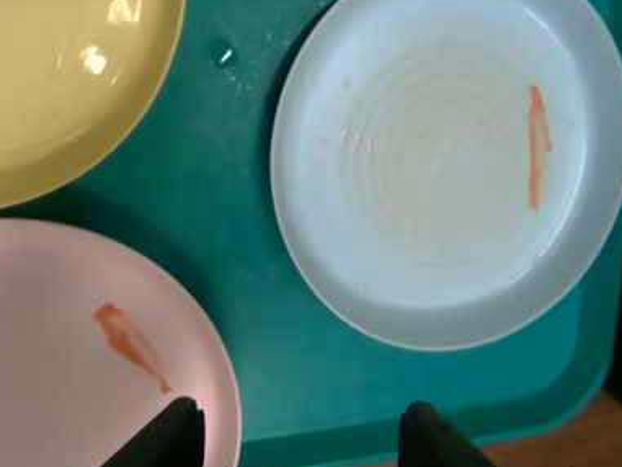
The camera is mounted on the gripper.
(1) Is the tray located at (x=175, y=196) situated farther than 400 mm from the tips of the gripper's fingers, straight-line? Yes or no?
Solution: No
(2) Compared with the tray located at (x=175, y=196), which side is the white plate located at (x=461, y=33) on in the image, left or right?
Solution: Right
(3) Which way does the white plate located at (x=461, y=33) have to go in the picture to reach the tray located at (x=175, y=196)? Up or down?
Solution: Down
